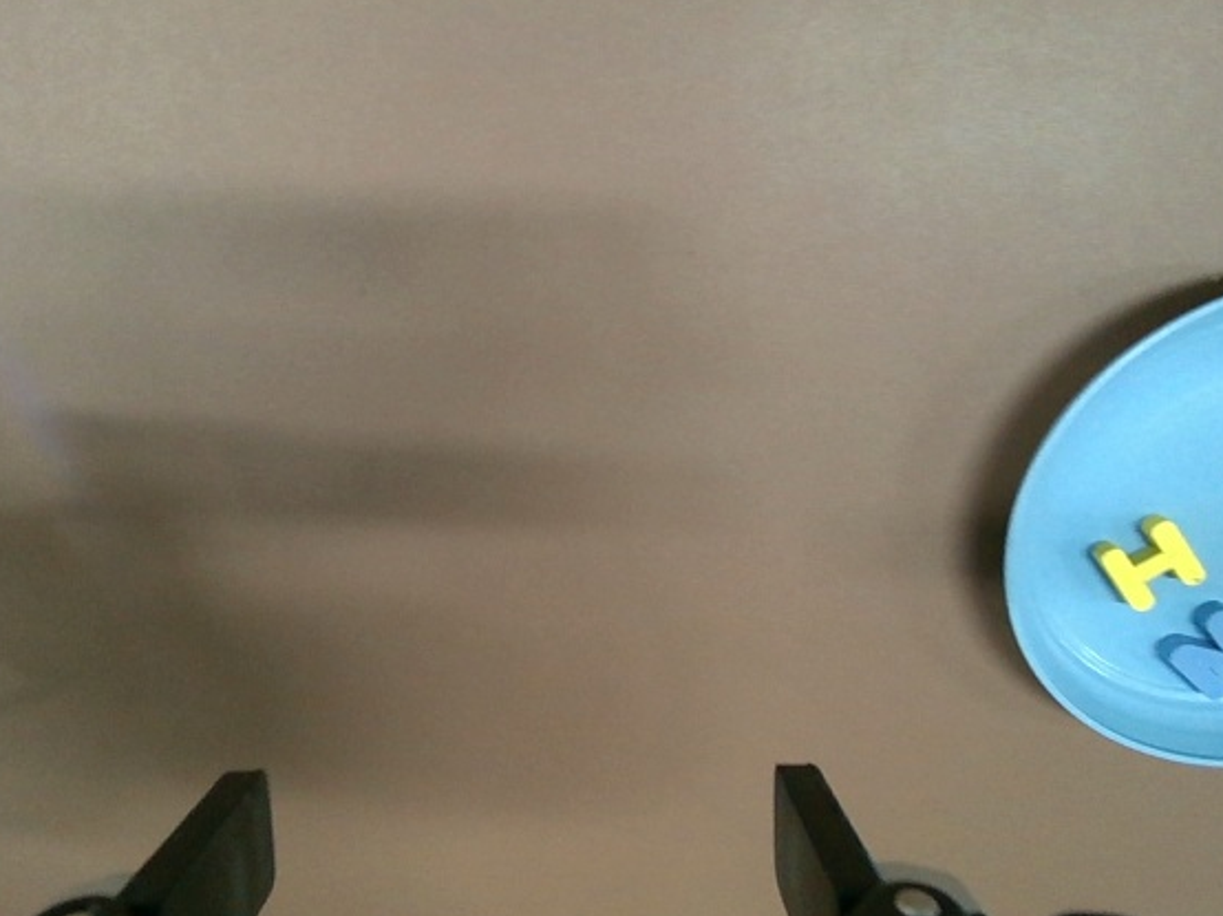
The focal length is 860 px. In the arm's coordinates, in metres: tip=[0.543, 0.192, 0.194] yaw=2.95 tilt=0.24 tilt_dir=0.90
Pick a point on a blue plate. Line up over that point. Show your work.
Blue plate: at (1173, 435)
Going straight down, the gripper lands at: (603, 458)
Gap right in the picture ≈ 0.218 m
Gap up in the picture ≈ 0.014 m
Picture right, in the arm's axes = (cos(yaw), sin(yaw)) = (cos(2.95), sin(2.95)) = (-0.982, 0.190)
Picture up, in the arm's axes = (-sin(yaw), cos(yaw)) = (-0.190, -0.982)
Move = gap right × picture right + gap up × picture up = 0.218 × (-0.982, 0.190) + 0.014 × (-0.190, -0.982) = (-0.217, 0.028) m
Target = tip + move = (0.543, 0.192) + (-0.217, 0.028) = (0.326, 0.220) m
Distance to move = √((-0.217)² + 0.028²) = 0.219 m
Lined up before moving (within 0.02 m)? 0.219 ≥ 0.02, so no
